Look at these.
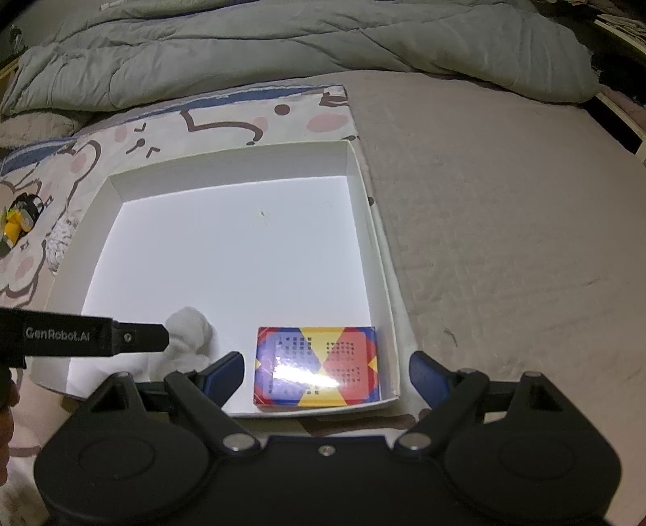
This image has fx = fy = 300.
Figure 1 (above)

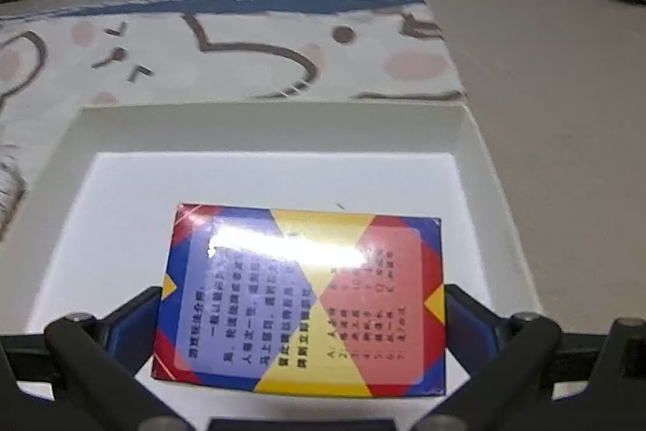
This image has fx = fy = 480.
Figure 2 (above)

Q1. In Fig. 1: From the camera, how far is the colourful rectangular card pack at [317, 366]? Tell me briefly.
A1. Its depth is about 20.9 centimeters.

